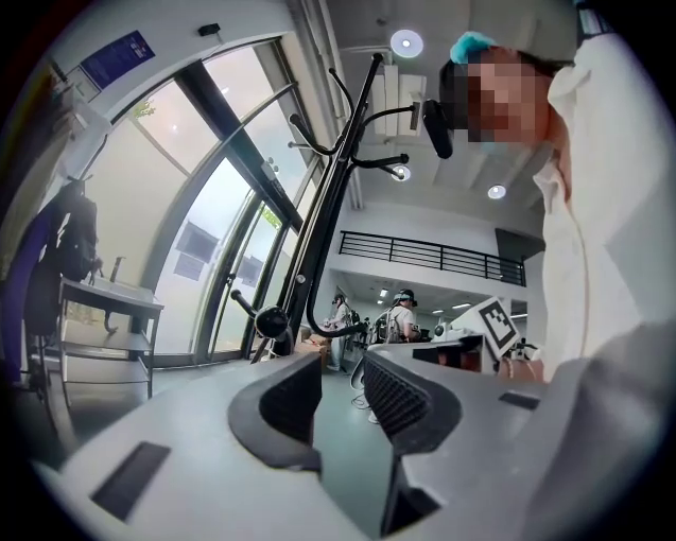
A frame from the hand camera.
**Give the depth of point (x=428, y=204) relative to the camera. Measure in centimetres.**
Estimated at 463.9 centimetres.

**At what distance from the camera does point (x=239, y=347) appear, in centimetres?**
Depth: 204.7 centimetres.

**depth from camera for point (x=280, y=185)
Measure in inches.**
Looks like 88.2 inches.

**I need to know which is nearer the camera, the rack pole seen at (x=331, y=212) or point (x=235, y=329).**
Should be the rack pole seen at (x=331, y=212).

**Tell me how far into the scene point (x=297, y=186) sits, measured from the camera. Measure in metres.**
3.003 metres or so.

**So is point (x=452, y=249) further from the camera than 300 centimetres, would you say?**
yes

